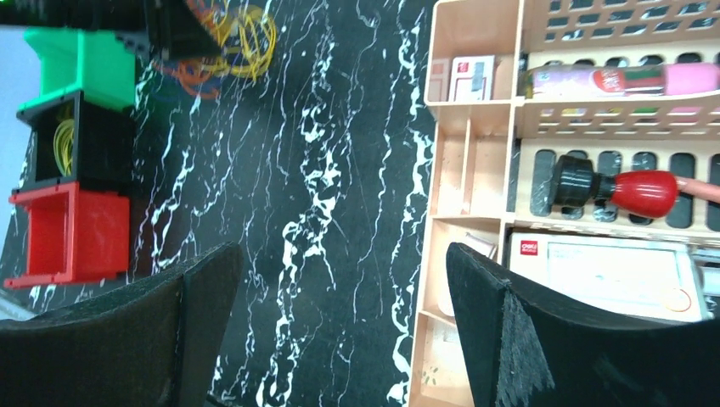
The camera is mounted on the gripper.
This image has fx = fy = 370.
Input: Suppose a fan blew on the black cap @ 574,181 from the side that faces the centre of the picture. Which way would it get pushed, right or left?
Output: right
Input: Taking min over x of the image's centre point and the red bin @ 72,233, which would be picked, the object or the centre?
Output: the object
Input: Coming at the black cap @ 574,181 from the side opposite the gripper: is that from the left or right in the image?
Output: right
